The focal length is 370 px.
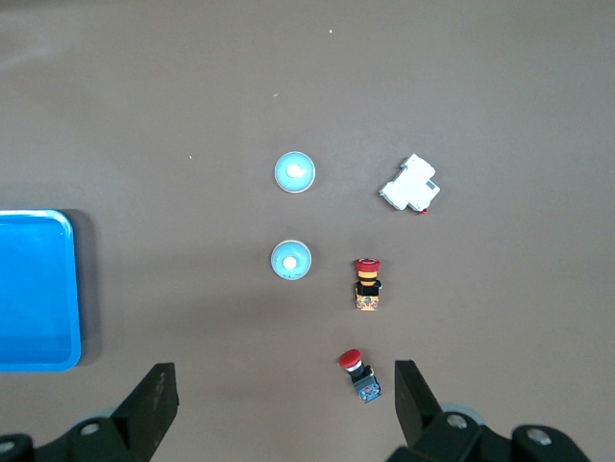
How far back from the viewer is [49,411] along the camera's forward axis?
0.640 m

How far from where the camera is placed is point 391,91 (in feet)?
1.885

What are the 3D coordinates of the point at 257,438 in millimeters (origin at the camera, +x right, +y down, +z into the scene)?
(-90, 352, 632)

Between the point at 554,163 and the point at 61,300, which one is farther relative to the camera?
the point at 61,300

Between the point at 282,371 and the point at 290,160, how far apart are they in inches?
13.59

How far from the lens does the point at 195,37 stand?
1.892ft

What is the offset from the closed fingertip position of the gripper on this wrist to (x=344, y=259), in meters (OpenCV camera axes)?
(0.067, -0.017, 0.436)

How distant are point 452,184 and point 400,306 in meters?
0.211

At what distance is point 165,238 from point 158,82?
248mm

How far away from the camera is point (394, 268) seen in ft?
1.964

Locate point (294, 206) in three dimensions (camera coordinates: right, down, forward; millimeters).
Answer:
(-24, -42, 595)

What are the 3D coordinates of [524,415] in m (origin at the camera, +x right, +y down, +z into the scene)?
(0.357, 0.304, 0.613)

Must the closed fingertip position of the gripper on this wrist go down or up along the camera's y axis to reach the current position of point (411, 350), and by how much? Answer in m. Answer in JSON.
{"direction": "down", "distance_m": 0.135}

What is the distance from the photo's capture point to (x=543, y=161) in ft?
1.889

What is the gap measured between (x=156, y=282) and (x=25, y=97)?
0.363 meters

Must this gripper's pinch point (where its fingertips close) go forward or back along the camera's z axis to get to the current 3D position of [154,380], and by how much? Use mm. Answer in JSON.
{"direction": "back", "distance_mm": 32}

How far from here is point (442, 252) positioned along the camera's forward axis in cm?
59.4

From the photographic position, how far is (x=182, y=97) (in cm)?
58.6

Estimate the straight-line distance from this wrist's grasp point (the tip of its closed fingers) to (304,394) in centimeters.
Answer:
50.5

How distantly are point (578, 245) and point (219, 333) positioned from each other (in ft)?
1.953

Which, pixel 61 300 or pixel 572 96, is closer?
pixel 572 96

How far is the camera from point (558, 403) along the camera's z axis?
0.609m

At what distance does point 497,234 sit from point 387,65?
315mm

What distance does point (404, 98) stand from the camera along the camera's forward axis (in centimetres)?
57.5

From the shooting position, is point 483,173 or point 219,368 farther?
point 219,368
